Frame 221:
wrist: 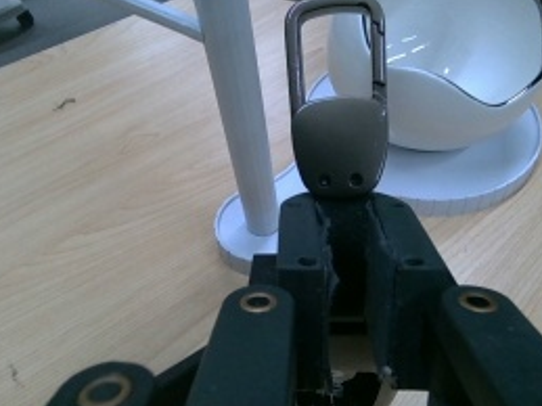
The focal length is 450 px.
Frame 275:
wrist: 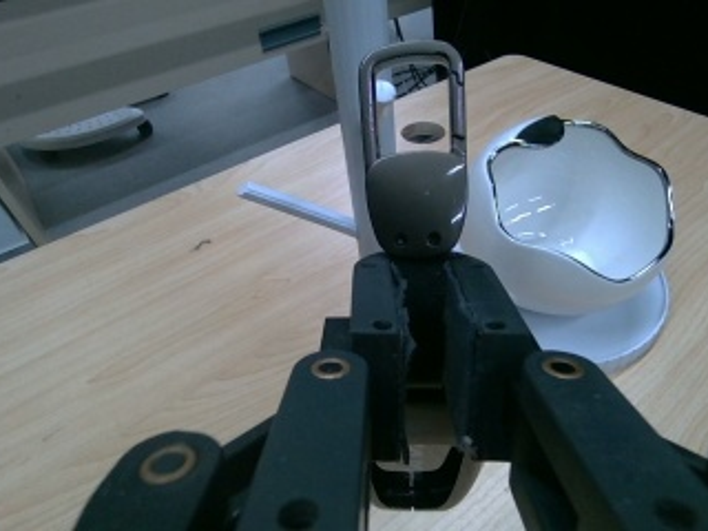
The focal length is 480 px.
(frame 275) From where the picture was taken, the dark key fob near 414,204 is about 4 inches away.
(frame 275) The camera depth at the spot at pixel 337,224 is 8 inches.
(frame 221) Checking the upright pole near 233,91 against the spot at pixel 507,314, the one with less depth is the spot at pixel 507,314.
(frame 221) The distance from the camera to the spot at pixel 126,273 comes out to 11 inches.
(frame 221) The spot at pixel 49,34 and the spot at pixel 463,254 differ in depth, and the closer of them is the spot at pixel 463,254.
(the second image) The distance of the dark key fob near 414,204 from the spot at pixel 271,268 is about 12 inches.
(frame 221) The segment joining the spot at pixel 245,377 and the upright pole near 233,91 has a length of 6 inches.
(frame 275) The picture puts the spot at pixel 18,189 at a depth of 56 inches.
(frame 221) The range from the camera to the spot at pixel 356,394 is 4 inches.
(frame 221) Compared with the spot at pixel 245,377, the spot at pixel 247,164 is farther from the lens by 7 inches.
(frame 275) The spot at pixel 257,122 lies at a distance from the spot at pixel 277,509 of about 74 inches.
